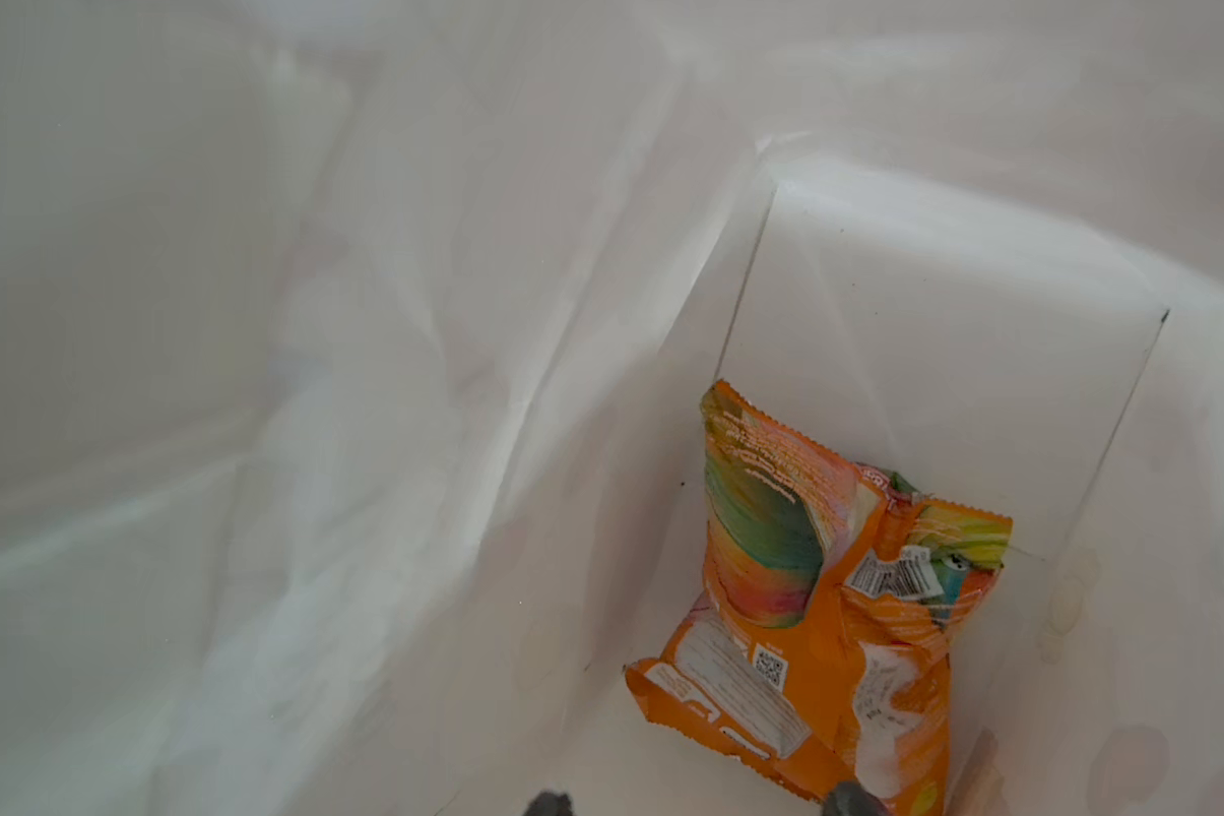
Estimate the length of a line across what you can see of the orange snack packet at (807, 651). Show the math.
Real size ≈ 10.9 cm
Edge pixels: (755, 771), (886, 471)
Size in pixels = √((886 - 755)² + (771 - 471)²) = 327 px
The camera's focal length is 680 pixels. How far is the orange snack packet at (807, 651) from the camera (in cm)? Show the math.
Distance from the camera = focal length · real size / size in pixels = 680 · 10.9 / 327 = 22.7 cm
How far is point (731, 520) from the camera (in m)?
0.228
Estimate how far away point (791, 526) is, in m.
0.221
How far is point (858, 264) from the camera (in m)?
0.251
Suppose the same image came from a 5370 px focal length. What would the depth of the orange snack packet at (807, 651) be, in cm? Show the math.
Distance from the camera = focal length · real size / size in pixels = 5370 · 10.9 / 327 = 179.0 cm
